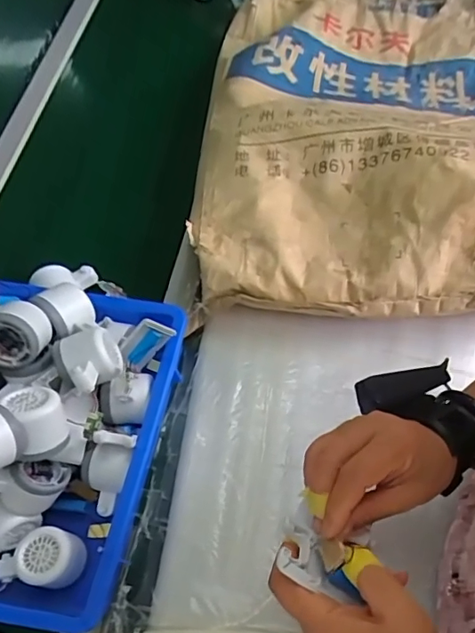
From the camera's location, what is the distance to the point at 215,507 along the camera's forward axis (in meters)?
0.560

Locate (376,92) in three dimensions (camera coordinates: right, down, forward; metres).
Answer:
(0.229, -0.352, 0.874)

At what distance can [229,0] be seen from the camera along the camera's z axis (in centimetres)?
108.9

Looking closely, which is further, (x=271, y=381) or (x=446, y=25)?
(x=446, y=25)

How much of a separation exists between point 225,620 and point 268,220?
47.1cm

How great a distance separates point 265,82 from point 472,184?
37.2 cm

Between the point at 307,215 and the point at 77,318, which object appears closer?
the point at 77,318

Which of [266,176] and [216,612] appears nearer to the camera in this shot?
[216,612]

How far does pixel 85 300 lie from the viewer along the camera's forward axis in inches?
24.04

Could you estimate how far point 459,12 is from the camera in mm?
978

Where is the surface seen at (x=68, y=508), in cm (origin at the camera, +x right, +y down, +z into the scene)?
(-18.9, 21.8, 56.5)

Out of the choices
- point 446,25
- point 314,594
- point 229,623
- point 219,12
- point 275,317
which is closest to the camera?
point 314,594

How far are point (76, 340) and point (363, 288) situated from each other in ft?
1.105

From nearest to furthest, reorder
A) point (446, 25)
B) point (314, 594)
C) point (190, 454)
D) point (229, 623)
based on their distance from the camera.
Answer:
point (314, 594), point (229, 623), point (190, 454), point (446, 25)

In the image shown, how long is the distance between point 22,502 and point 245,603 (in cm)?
25.5

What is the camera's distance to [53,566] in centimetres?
49.2

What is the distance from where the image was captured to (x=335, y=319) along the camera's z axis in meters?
0.653

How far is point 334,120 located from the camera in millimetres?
707

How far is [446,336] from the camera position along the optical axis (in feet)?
2.091

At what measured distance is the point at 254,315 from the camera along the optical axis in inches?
26.27

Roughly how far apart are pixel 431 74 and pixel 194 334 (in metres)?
0.613

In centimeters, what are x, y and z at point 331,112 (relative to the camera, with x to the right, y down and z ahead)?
(12.9, -26.4, 72.4)

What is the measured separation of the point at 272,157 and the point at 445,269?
26.9 cm
